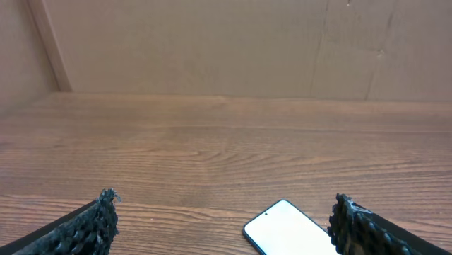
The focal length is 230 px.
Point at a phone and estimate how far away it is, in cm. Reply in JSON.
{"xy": [281, 232], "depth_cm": 26.1}
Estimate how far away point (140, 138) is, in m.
0.45
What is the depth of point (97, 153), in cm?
40.7
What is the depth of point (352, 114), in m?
0.53
